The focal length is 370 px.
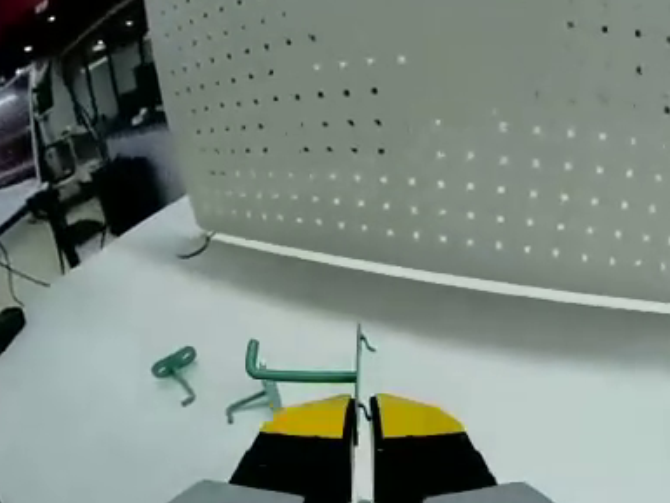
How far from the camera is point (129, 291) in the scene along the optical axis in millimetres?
413

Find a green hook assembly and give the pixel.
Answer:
(308, 371)

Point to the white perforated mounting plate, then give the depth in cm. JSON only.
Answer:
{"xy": [498, 91], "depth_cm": 22.7}

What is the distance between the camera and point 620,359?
214 millimetres

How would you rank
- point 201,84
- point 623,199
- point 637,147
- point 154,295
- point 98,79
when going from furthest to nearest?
point 98,79 > point 154,295 > point 201,84 > point 623,199 > point 637,147

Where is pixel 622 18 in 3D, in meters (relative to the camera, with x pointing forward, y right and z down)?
(0.149, 0.188, -0.152)

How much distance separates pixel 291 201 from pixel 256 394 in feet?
0.675

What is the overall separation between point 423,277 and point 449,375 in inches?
4.87

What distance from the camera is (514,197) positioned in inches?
10.40

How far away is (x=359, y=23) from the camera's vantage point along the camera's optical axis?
24.8 centimetres

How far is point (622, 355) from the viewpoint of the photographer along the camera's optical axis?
0.216m

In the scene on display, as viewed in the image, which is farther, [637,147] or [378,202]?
[378,202]

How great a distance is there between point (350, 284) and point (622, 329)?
262mm

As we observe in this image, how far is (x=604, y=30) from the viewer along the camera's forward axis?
0.530ft

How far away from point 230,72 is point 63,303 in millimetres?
380

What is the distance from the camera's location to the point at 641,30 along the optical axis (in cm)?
14.6

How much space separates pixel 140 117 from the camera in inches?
95.78

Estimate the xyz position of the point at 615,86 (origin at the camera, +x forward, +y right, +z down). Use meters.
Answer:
(0.178, 0.191, -0.111)

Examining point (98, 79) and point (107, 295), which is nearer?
point (107, 295)
